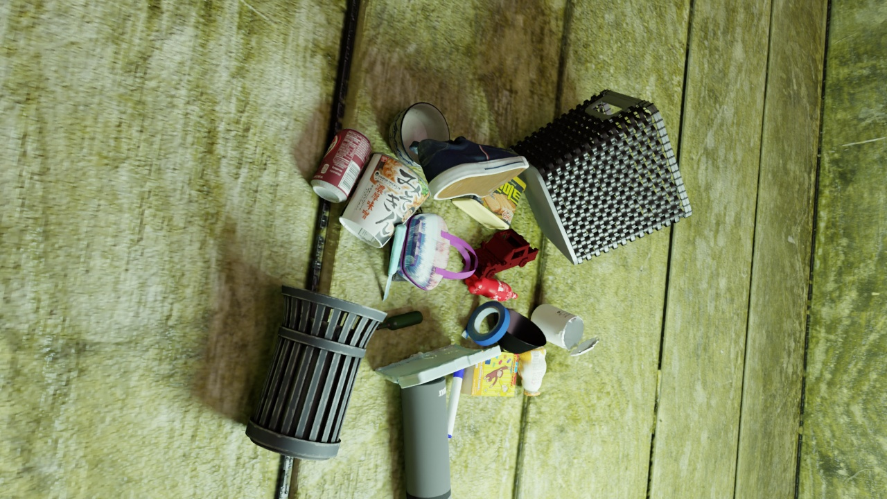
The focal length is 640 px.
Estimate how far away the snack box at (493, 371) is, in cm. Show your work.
Opposite edges: (464, 374), (517, 374)
Actual size across the line of sight ≈ 10.8 cm
Size in the image = 517 - 464 = 53 px
Distance = focal length × actual size / size in the image = 640 × 10.8 / 53 = 130.4 cm
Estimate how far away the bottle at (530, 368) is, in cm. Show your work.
Opposite edges: (533, 349), (532, 396)
Actual size across the line of sight ≈ 10.0 cm
Size in the image = √((533 - 532)² + (396 - 349)²) = 47 px
Distance = focal length × actual size / size in the image = 640 × 10.0 / 47 = 136.2 cm
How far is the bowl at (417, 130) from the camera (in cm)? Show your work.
Opposite edges: (395, 154), (440, 112)
Actual size across the line of sight ≈ 11.2 cm
Size in the image = √((440 - 395)² + (154 - 112)²) = 62 px
Distance = focal length × actual size / size in the image = 640 × 11.2 / 62 = 115.6 cm
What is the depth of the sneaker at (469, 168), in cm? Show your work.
Opposite edges: (422, 169), (528, 163)
Actual size across the line of sight ≈ 18.5 cm
Size in the image = √((528 - 422)² + (169 - 163)²) = 106 px
Distance = focal length × actual size / size in the image = 640 × 18.5 / 106 = 111.7 cm
